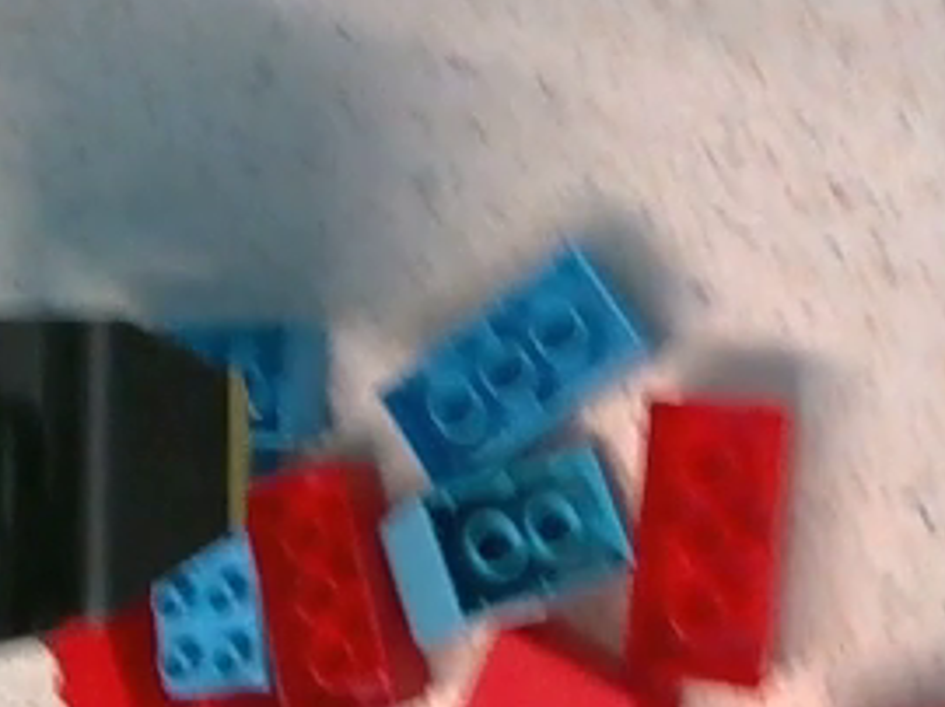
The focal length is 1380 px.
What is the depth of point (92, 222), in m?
0.421
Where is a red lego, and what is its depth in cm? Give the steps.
Location: (715, 484)
Opposite edges: (697, 677), (723, 401)
Size in the image = √((723 - 697)² + (677 - 401)²) = 277 px
Real size ≈ 6.2 cm
Depth = focal length · real size / size in the image = 1380 · 6.2 / 277 = 30.9 cm
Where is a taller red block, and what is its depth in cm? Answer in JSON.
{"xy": [341, 649], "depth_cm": 34.2}
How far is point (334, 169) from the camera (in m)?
0.387
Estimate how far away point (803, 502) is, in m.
0.321
